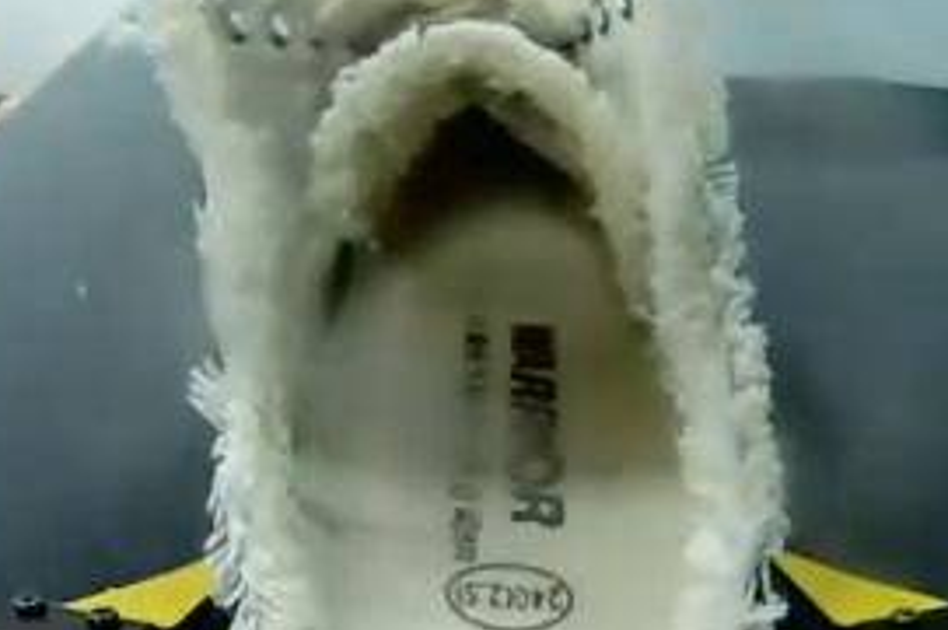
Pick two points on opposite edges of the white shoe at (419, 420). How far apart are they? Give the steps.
Actual size: about 6.8 cm
Endpoints: (217, 447), (769, 374)
Apparent size = sqrt((769 - 217)^2 + (447 - 374)^2) = 557 px
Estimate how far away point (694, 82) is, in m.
0.097
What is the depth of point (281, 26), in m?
0.129
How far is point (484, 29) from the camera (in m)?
0.110
